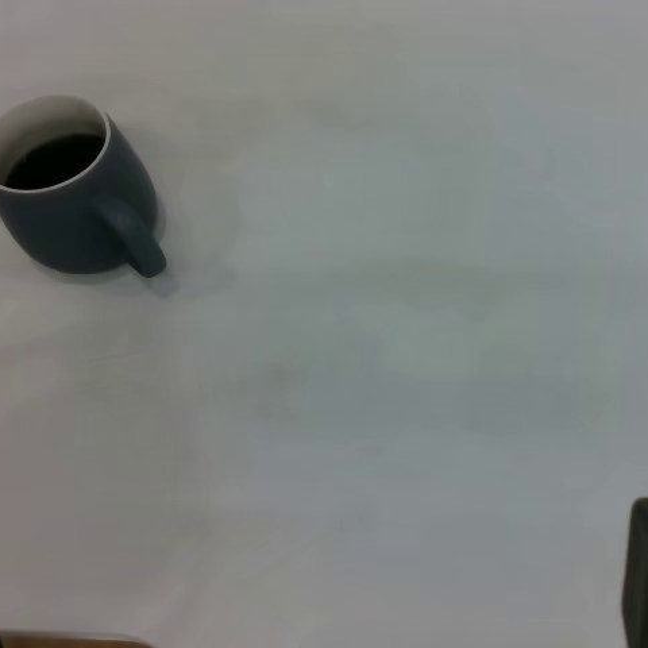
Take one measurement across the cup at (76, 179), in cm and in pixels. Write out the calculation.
Physical span: about 11.3 cm
Opposite edges: (76, 99), (76, 273)
Span in pixels = 273 - 99 = 174 px
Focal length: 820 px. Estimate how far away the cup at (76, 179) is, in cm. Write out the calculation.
Depth = focal length * physical span / span in pixels = 820 * 11.3 / 174 = 53.3 cm
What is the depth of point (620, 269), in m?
0.561
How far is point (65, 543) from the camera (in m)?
0.467
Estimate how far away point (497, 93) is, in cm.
64.2
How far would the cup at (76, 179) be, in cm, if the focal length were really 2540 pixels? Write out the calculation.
Depth = focal length * physical span / span in pixels = 2540 * 11.3 / 174 = 165.0 cm
